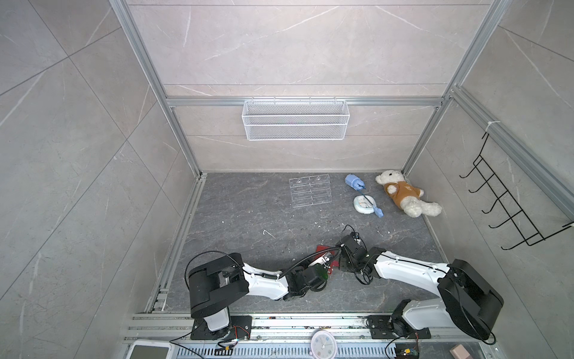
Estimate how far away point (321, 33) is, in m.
0.76
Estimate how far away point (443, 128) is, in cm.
98.2
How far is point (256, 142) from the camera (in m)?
1.11
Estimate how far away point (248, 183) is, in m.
1.19
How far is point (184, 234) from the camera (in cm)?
100.7
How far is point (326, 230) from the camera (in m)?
1.00
